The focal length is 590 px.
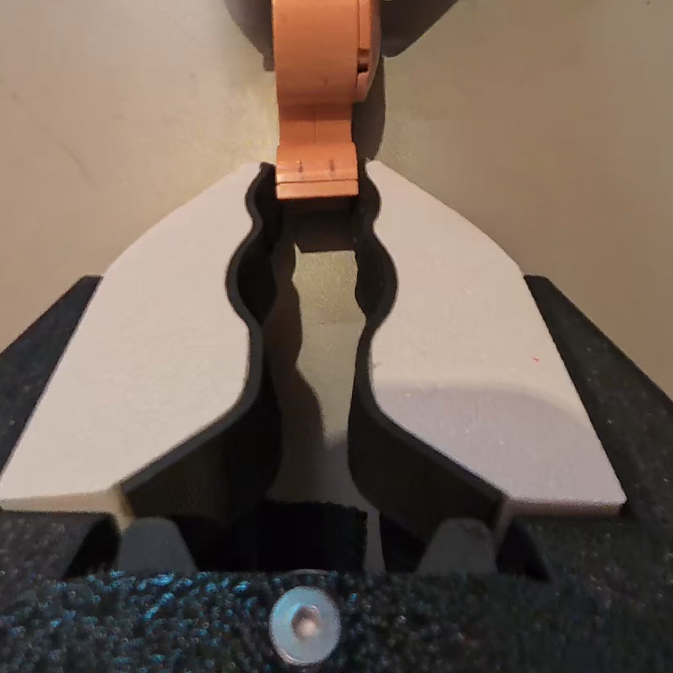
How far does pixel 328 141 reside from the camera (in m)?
0.117

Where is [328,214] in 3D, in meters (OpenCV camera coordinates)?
(-0.002, -0.031, 0.143)

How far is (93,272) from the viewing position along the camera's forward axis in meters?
0.141

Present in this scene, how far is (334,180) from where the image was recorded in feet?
0.370

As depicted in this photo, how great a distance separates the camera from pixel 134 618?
0.177ft

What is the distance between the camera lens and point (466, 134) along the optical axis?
0.143 meters

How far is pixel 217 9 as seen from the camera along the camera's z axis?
142mm

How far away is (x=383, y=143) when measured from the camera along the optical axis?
0.143 meters

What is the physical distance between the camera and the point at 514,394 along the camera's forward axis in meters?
0.078

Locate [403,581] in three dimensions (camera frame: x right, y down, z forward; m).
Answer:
(0.006, 0.020, 0.057)

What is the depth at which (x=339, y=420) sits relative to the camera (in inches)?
5.61
